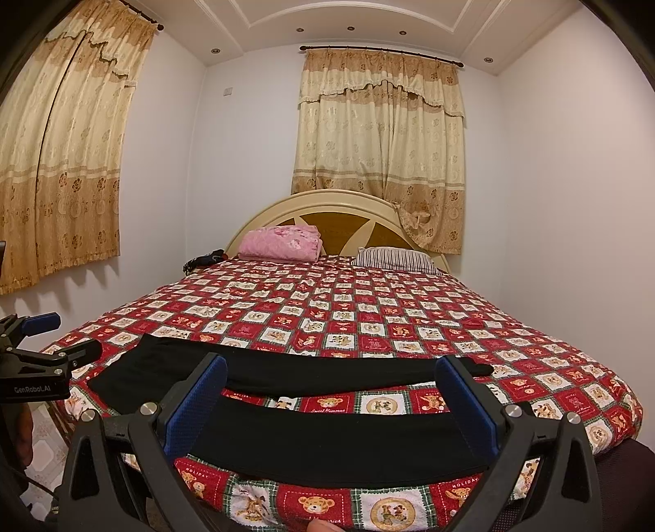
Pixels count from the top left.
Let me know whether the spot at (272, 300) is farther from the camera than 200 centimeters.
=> No
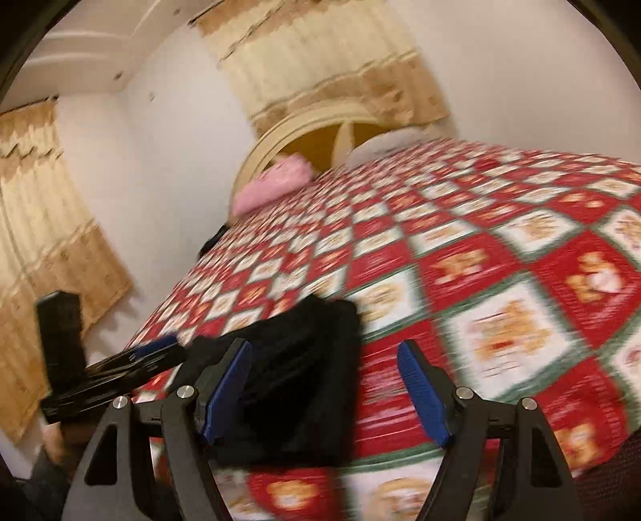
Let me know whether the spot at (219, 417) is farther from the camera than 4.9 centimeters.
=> Yes
